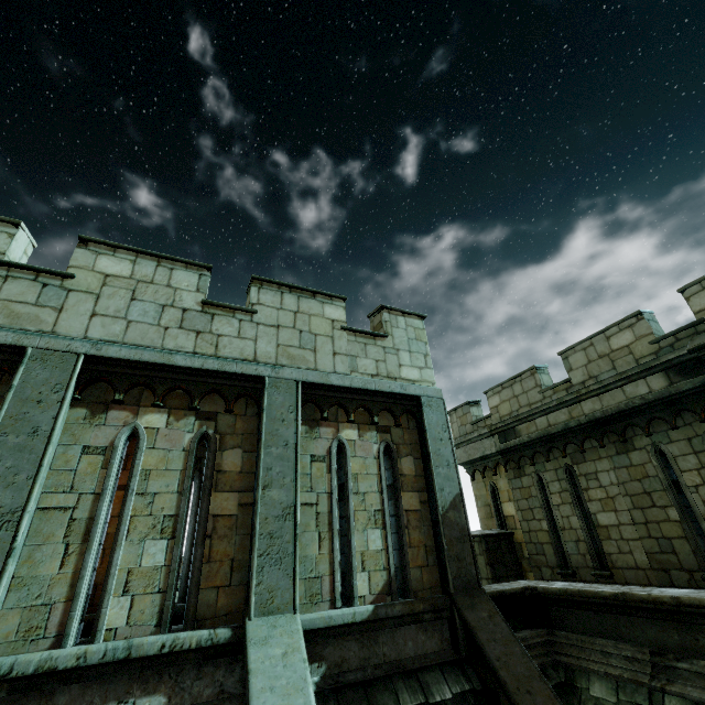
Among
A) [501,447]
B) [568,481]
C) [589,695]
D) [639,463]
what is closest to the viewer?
[589,695]

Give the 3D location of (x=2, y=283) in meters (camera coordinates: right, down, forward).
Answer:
(-5.02, -0.99, 5.06)

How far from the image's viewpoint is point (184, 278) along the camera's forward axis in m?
6.31

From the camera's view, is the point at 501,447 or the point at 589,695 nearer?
the point at 589,695

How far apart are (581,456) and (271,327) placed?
862 cm

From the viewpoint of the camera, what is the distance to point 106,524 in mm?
4598

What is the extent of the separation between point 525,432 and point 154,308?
404 inches

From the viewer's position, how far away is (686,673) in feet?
14.5

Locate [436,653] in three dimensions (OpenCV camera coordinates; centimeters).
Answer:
(127, 454, 531)

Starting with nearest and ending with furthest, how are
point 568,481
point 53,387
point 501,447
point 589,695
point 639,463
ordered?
point 53,387, point 589,695, point 639,463, point 568,481, point 501,447

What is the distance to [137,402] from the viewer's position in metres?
5.26

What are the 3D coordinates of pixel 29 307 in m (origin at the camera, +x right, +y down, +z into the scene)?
(-4.63, -0.64, 5.05)

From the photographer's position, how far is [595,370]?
905 cm

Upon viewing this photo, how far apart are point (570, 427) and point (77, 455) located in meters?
10.6

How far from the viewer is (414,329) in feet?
26.9

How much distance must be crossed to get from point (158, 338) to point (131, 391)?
90 cm

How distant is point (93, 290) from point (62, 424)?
2124 millimetres

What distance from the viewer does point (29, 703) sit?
3.56 metres

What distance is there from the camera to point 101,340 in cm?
533

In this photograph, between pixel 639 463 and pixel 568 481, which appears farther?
pixel 568 481

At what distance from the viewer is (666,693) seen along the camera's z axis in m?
4.42

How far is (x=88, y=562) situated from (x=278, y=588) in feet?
7.57
